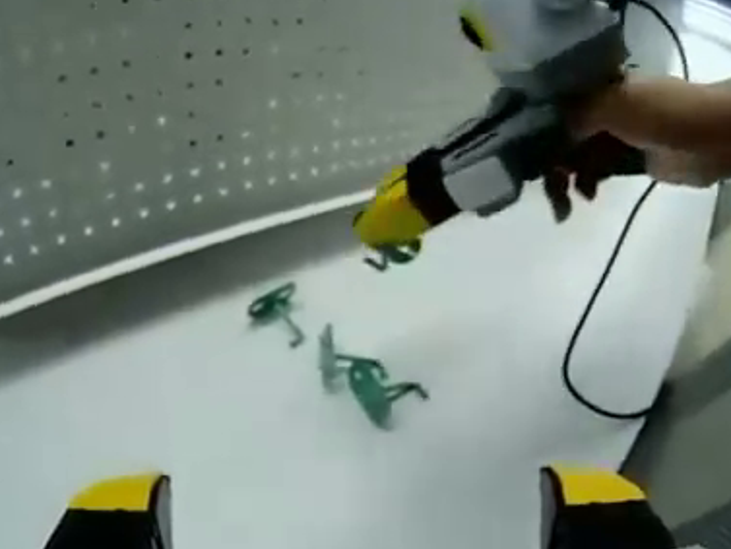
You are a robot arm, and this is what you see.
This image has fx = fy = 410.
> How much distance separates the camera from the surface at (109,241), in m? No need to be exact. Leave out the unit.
0.31
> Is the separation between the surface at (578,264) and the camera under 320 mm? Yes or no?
no
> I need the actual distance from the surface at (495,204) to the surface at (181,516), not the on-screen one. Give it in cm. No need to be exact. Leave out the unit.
22
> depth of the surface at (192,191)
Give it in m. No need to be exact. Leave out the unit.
0.34
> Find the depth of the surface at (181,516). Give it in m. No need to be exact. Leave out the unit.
0.17
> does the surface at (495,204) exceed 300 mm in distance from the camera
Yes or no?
no
